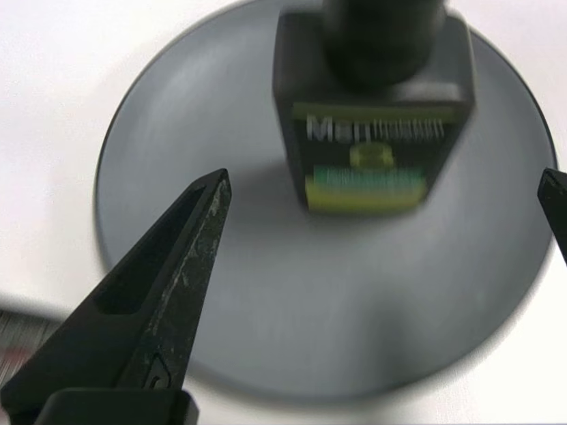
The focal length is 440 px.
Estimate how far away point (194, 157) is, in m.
0.24
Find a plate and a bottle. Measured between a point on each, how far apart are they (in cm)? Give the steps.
Plate: pixel (356, 301), depth ≈ 21.0 cm
Bottle: pixel (374, 91), depth ≈ 13.1 cm
Gap across the image ≈ 8.3 cm
Depth gap = 21.0 - 13.1 = 7.9 cm
Total distance = sqrt(gap across the image^2 + depth gap^2) = sqrt(8.3^2 + 7.9^2) = 11.5 cm
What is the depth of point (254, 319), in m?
0.21
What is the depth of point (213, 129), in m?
0.25
